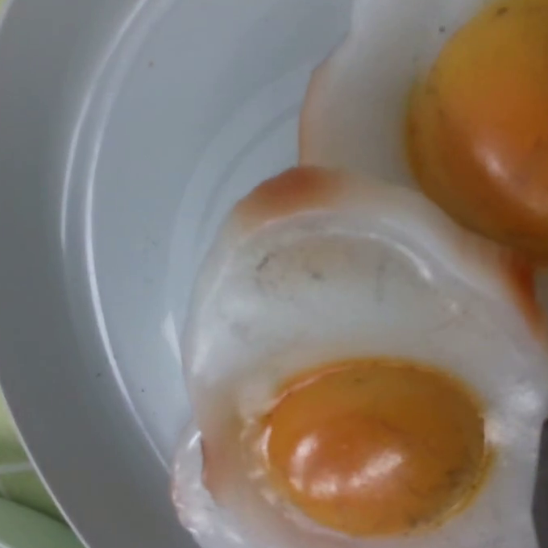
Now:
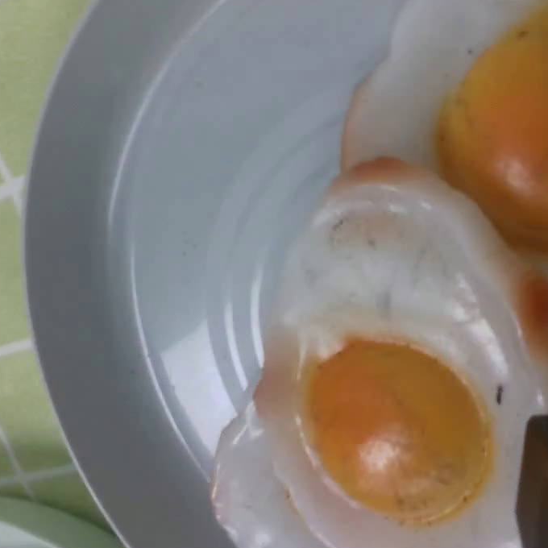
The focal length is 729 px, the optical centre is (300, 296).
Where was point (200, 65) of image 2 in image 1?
[142, 42]
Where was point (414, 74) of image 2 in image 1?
[378, 55]
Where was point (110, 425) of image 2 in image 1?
[68, 430]
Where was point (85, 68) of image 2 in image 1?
[10, 49]
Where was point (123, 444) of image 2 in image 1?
[84, 449]
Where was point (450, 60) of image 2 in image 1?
[419, 38]
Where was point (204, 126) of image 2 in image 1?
[151, 110]
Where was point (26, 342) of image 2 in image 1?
out of view
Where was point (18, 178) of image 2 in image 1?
out of view
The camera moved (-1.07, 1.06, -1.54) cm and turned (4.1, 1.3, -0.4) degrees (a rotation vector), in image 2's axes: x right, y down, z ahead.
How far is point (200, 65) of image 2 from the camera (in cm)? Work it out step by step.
Same point in image 1: (142, 42)
Lens distortion: small
Without the rotation = (142, 42) rotated by (-4.1, -1.3, 0.4) degrees = (130, 97)
Shift in x = 130 - 200 = -70 px
Pixels from centre = 130 - 300 = -170 px
Depth = (focal length * move right - pixels from centre * move ahead) / shift = (729 * (-1.07) - (-170) * (-1.54)) / (-70) = (-780.03 - 261.8) / (-70) = -1041.83 / (-70) = 14.9 cm
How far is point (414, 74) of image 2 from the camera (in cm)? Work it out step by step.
Same point in image 1: (378, 55)
Lens distortion: small
Without the rotation = (378, 55) rotated by (-4.1, -1.3, 0.4) degrees = (361, 113)
Shift in x = 361 - 414 = -53 px
Pixels from centre = 361 - 300 = 61 px
Depth = (focal length * move right - pixels from centre * move ahead) / shift = (729 * (-1.07) - 61 * (-1.54)) / (-53) = (-780.03 - (-93.94)) / (-53) = -686.09 / (-53) = 12.9 cm
